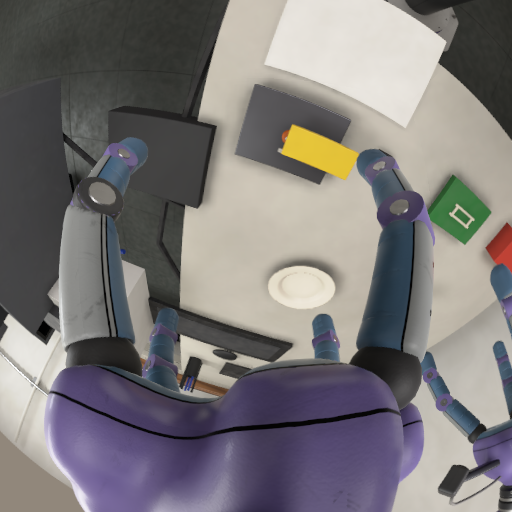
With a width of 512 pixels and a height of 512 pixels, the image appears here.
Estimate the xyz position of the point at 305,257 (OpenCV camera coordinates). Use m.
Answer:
(0.120, 0.004, 0.538)

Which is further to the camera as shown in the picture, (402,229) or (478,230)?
(478,230)

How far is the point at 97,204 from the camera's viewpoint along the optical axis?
67mm

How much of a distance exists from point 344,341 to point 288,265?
1.532ft

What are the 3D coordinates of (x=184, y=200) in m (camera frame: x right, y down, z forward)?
(-0.152, -0.118, 0.456)

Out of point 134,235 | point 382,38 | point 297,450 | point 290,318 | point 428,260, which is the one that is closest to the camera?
point 297,450

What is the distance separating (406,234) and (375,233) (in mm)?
442

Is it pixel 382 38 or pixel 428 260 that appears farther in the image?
pixel 382 38

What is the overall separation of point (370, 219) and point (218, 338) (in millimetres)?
743

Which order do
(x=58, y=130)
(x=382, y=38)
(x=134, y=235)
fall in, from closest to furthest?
(x=382, y=38) < (x=58, y=130) < (x=134, y=235)

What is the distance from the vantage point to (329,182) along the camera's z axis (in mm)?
397

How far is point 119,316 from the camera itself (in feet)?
0.17

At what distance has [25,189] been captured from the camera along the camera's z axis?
1.072ft

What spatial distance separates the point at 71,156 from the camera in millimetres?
1262

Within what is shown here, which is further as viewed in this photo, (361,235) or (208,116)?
(361,235)

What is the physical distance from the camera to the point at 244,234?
52.4 centimetres

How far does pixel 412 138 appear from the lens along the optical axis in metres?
0.30

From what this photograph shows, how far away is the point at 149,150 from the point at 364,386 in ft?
1.58

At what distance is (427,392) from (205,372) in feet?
5.21

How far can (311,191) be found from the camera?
41.8 centimetres

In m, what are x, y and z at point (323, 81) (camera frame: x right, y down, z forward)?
(0.106, -0.275, 0.272)

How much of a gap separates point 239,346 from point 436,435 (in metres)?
1.40

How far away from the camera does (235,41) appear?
24.6 centimetres
